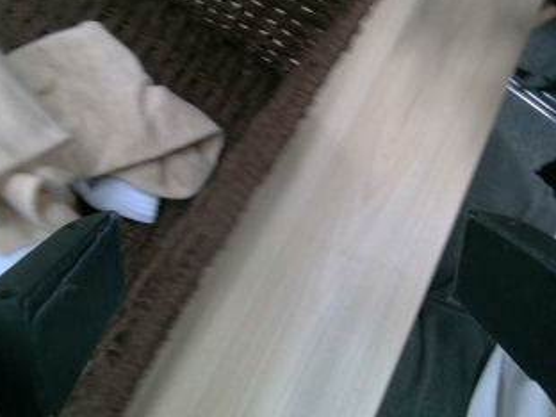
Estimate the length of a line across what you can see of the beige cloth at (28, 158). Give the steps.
True span ≈ 11.7 cm
Endpoints: (10, 250), (55, 33)
Span in the image = √((55 - 10)² + (250 - 33)²) = 222 px
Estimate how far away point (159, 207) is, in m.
0.229
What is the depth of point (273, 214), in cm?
25.5
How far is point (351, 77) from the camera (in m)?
0.291
